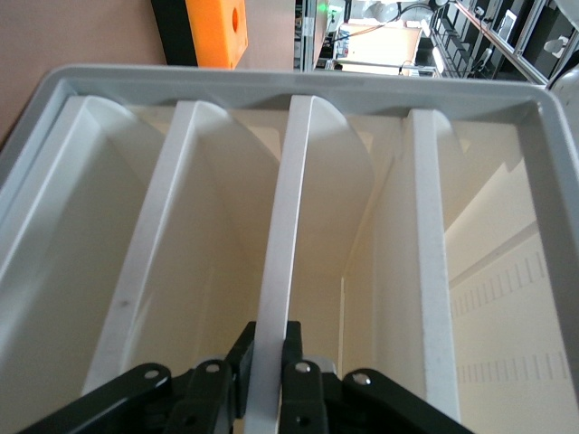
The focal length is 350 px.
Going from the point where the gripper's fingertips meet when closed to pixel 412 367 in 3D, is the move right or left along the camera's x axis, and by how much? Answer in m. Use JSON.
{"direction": "right", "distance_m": 0.062}

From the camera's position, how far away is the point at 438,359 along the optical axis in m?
0.137

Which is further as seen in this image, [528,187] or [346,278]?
[346,278]

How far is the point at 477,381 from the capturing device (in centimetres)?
23.5

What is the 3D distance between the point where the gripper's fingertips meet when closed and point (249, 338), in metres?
0.028

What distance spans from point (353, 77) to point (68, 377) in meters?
0.238

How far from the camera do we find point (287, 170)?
17.7 centimetres

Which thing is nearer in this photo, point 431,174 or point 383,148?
point 431,174

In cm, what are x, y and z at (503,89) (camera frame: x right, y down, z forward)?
(11.5, -7.2, 18.9)

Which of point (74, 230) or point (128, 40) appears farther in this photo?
point (128, 40)

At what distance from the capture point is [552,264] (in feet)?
0.542

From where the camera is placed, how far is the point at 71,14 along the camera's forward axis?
219mm

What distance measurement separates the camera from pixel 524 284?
19.2 centimetres

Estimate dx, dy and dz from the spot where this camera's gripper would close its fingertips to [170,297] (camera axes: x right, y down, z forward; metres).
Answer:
(-0.054, -0.022, 0.022)

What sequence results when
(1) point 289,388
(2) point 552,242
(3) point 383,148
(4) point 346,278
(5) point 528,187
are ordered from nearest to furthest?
(1) point 289,388 → (2) point 552,242 → (5) point 528,187 → (3) point 383,148 → (4) point 346,278

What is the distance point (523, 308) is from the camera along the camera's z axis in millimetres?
191

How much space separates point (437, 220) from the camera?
0.164 meters

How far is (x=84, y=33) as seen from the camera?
9.11 inches

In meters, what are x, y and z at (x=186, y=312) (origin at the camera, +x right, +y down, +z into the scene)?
(-0.064, 0.056, 0.213)

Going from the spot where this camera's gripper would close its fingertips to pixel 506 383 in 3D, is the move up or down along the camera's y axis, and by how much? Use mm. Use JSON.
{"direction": "down", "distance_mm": 33}

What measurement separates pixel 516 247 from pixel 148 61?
0.323 m

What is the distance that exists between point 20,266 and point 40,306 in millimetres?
26

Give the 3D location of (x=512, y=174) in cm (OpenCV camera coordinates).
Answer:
(13.0, -2.8, 20.5)

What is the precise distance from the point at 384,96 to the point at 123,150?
172 mm

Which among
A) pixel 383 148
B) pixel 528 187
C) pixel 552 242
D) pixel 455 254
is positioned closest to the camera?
pixel 552 242

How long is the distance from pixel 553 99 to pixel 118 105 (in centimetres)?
25.0

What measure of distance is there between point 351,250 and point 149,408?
291 mm
